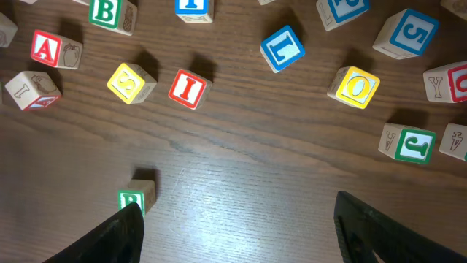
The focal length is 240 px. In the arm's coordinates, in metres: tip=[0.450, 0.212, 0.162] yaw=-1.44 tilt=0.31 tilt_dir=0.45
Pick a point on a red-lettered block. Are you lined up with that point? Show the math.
Red-lettered block: at (192, 86)
Spot straight below the gripper: (247, 142)
Gap right in the picture ≈ -0.052 m
Gap up in the picture ≈ 0.058 m
Picture right, in the arm's axes = (cos(yaw), sin(yaw)) = (cos(-1.44), sin(-1.44)) = (0.130, -0.991)
Picture up, in the arm's axes = (-sin(yaw), cos(yaw)) = (0.991, 0.130)
Move = gap right * picture right + gap up * picture up = -0.052 * (0.130, -0.991) + 0.058 * (0.991, 0.130) = (0.051, 0.059) m
Target = tip + move = (0.450, 0.212) + (0.051, 0.059) = (0.501, 0.271) m
Distance to move = sqrt(0.051^2 + 0.059^2) = 0.078 m
Lined up (within 0.02 m)? 0.078 >= 0.02, so no
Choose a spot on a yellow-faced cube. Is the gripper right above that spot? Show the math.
Yellow-faced cube: at (354, 85)
Spot straight below the gripper: (247, 142)
Gap right in the picture ≈ 0.096 m
Gap up in the picture ≈ 0.060 m
Picture right, in the arm's axes = (cos(yaw), sin(yaw)) = (cos(-1.44), sin(-1.44)) = (0.130, -0.991)
Picture up, in the arm's axes = (-sin(yaw), cos(yaw)) = (0.991, 0.130)
Move = gap right * picture right + gap up * picture up = 0.096 * (0.130, -0.991) + 0.060 * (0.991, 0.130) = (0.072, -0.087) m
Target = tip + move = (0.450, 0.212) + (0.072, -0.087) = (0.522, 0.125) m
Distance to move = sqrt(0.072^2 + (-0.087)^2) = 0.113 m
Lined up (within 0.02 m)? 0.113 >= 0.02, so no
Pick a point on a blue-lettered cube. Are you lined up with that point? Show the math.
Blue-lettered cube: at (282, 50)
Spot straight below the gripper: (247, 142)
Gap right in the picture ≈ 0.031 m
Gap up in the picture ≈ 0.090 m
Picture right, in the arm's axes = (cos(yaw), sin(yaw)) = (cos(-1.44), sin(-1.44)) = (0.130, -0.991)
Picture up, in the arm's axes = (-sin(yaw), cos(yaw)) = (0.991, 0.130)
Move = gap right * picture right + gap up * picture up = 0.031 * (0.130, -0.991) + 0.090 * (0.991, 0.130) = (0.093, -0.019) m
Target = tip + move = (0.450, 0.212) + (0.093, -0.019) = (0.543, 0.193) m
Distance to move = sqrt(0.093^2 + (-0.019)^2) = 0.095 m
Lined up (within 0.02 m)? 0.095 >= 0.02, so no
